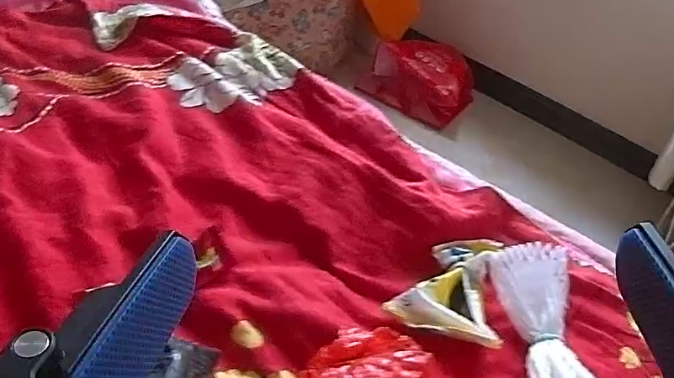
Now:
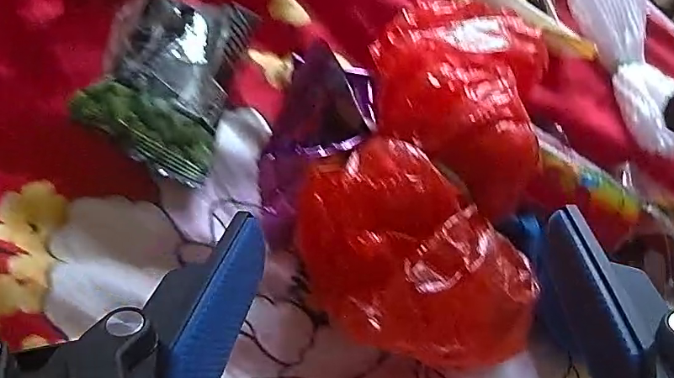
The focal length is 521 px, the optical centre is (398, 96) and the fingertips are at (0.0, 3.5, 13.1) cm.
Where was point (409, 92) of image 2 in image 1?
out of view
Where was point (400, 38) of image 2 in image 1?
[318, 371]
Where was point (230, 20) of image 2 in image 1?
[195, 362]
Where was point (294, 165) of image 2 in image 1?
out of view
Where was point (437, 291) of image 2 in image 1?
out of view
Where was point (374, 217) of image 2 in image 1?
out of view
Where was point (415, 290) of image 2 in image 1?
out of view
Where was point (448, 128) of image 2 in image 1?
out of view
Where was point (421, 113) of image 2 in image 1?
out of view
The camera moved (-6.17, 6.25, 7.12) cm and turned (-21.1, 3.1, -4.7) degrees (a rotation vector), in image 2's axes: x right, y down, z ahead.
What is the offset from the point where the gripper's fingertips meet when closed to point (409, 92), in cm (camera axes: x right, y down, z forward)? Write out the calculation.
Match in image 1: out of view, so can't triangulate
Depth by eye ≈ 16.0 cm
Right of the camera = (x − centre x) × depth ÷ focal length = (409 − 398) × 16.0 ÷ 521 = 0.3 cm
Down from the camera = (y − centre y) × depth ÷ focal length = (92 − 96) × 16.0 ÷ 521 = -0.1 cm
From the fingertips = (right, down, depth) − fingertips = (0.3, -0.1, 16.0) − (0.0, 3.5, 13.1) = (0.3, -3.6, 2.9) cm
Is that point where the fingertips would close? no
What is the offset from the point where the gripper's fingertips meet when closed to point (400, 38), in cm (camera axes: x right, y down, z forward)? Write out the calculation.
Match in image 1: (318, 371)
Lens distortion: too large to triangulate
Depth by eye ≈ 18.3 cm
Right of the camera = (x − centre x) × depth ÷ focal length = (400 − 398) × 18.3 ÷ 521 = 0.1 cm
Down from the camera = (y − centre y) × depth ÷ focal length = (38 − 96) × 18.3 ÷ 521 = -2.0 cm
From the fingertips = (right, down, depth) − fingertips = (0.1, -2.0, 18.3) − (0.0, 3.5, 13.1) = (0.1, -5.5, 5.2) cm
Is that point where the fingertips would close? no
